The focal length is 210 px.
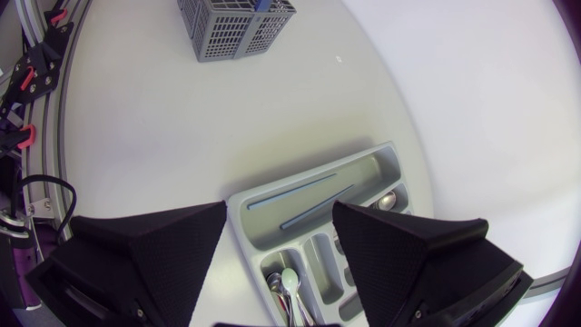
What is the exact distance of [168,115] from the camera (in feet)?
0.873

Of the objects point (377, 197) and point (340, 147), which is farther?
point (340, 147)

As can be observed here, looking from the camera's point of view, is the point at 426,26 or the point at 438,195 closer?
the point at 426,26

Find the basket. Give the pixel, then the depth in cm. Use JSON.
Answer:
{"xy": [235, 22], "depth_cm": 25.5}

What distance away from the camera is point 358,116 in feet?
1.507

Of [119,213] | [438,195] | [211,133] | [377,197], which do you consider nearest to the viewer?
[119,213]

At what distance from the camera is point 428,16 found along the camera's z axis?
435 mm

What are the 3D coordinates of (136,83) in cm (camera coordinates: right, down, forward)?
(-22.8, -10.9, 25.1)

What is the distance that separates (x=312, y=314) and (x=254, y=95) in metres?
0.383

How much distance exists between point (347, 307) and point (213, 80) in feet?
1.496

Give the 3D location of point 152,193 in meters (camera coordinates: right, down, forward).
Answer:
(-0.170, 0.054, 0.230)

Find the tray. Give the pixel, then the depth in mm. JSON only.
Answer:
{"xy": [238, 204], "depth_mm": 248}

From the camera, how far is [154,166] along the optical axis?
9.45 inches

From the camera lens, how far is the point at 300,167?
346mm

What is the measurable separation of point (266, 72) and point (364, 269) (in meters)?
0.365

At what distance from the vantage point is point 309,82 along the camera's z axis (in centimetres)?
41.4

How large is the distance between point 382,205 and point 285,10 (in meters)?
0.413

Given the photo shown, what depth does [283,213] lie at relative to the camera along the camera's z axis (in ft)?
1.006

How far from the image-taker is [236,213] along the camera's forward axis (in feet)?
0.800
